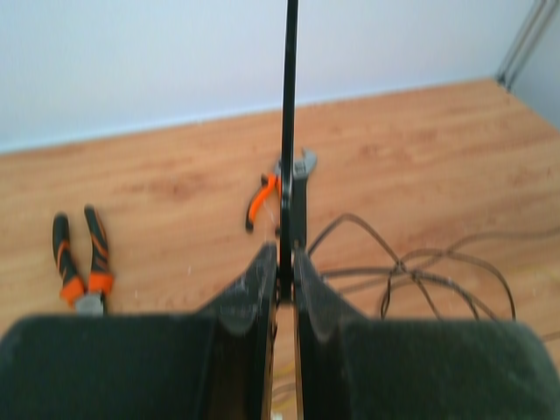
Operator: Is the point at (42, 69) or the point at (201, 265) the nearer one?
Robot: The point at (201, 265).
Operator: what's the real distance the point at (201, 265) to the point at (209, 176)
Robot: 15.5 cm.
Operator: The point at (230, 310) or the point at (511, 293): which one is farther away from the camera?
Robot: The point at (511, 293).
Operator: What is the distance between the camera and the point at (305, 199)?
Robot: 48.5 cm.
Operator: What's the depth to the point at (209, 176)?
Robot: 51.7 cm.
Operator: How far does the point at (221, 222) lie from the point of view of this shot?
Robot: 46.2 cm.
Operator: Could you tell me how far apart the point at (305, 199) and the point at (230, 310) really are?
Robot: 40.9 cm.
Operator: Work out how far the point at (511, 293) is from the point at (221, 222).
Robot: 37.2 cm.
